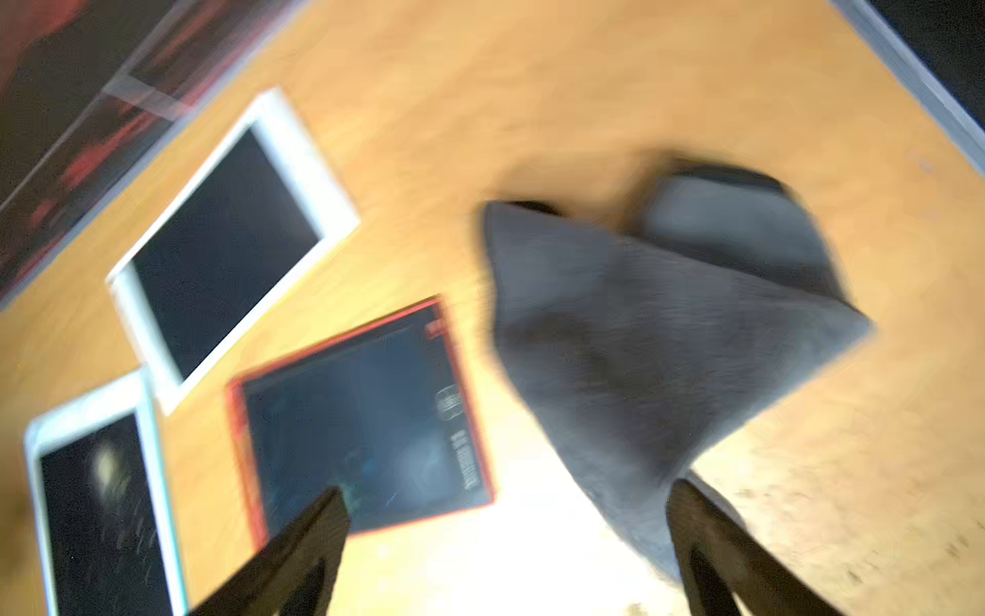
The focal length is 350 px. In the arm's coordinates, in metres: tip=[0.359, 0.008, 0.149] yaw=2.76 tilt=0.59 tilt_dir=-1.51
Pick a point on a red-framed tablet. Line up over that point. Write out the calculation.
Red-framed tablet: pixel (362, 416)
Spot straight below the gripper: (550, 405)
Offset right in the picture ≈ -0.148 m
Offset up in the picture ≈ -0.021 m
Picture right, in the arm's axes = (cos(yaw), sin(yaw)) = (cos(2.76), sin(2.76)) = (-0.928, 0.372)
Picture up, in the arm's axes = (-sin(yaw), cos(yaw)) = (-0.372, -0.928)
Move = offset right × picture right + offset up × picture up = -0.148 × (-0.928, 0.372) + (-0.021) × (-0.372, -0.928) = (0.145, -0.036) m
New position = tip + move = (0.359, 0.008) + (0.145, -0.036) = (0.504, -0.028) m
Length of the move = √(0.145² + (-0.036)²) = 0.149 m
Lined up to begin with (within 0.02 m)? 0.149 ≥ 0.02, so no
